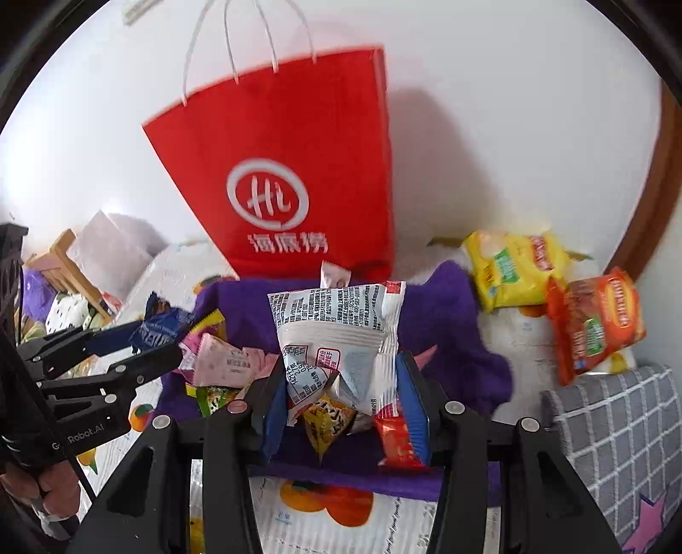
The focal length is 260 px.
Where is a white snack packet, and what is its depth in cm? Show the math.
Location: (330, 331)
Edges: (336, 288), (348, 405)
Size in the image = sqrt((348 - 336)^2 + (405 - 288)^2) = 118 px
True size: about 5.5 cm
Distance from the camera = focal length * true size / size in the image = 260 * 5.5 / 118 = 12.1 cm
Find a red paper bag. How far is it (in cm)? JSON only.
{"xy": [280, 162], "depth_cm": 19.6}
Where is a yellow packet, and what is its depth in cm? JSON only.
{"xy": [512, 266], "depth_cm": 26.6}
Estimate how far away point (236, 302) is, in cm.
32.4
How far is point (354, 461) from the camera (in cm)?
19.6
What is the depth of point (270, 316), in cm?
31.5
